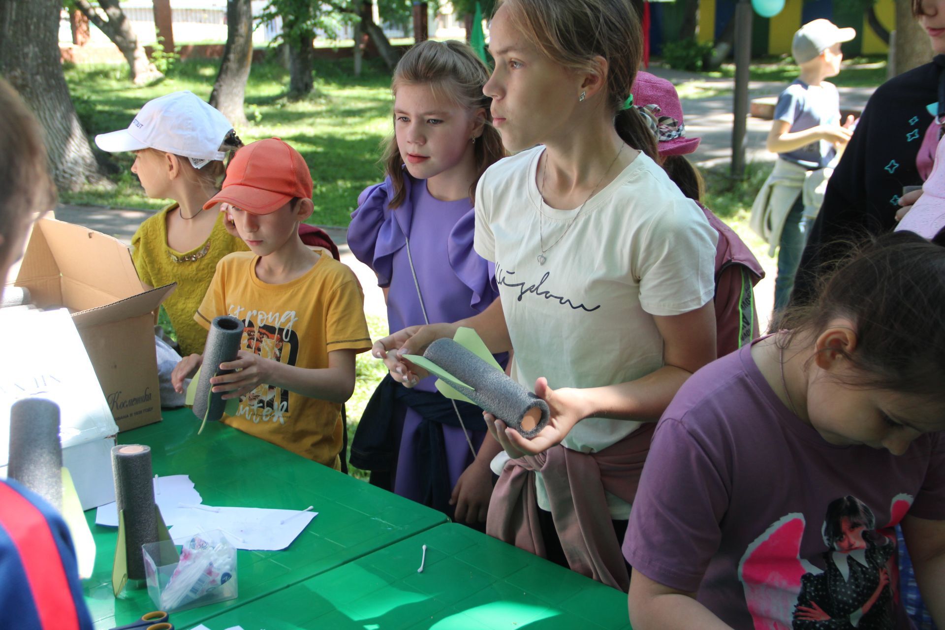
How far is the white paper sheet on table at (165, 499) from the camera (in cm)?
185.1
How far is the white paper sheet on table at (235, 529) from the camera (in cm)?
173.1
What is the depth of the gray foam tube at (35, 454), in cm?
122.7
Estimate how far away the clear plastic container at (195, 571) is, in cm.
147.2
